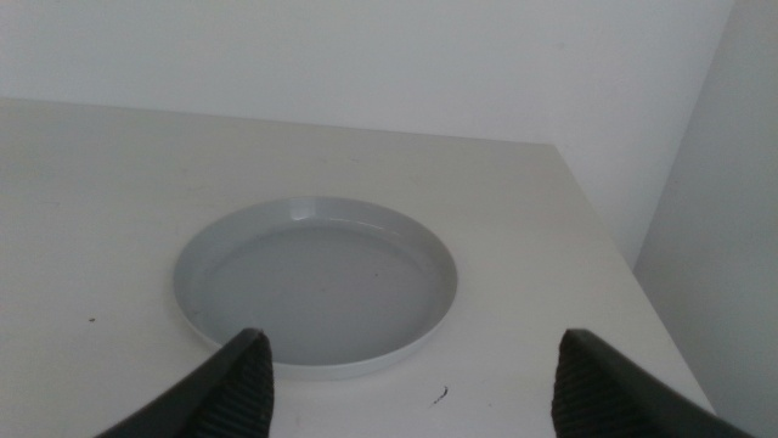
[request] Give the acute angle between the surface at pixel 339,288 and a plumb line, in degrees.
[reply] 90°.
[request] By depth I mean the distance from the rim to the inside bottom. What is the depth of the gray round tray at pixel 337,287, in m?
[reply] 0.017 m.
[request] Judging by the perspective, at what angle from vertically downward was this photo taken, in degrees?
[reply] 59°.
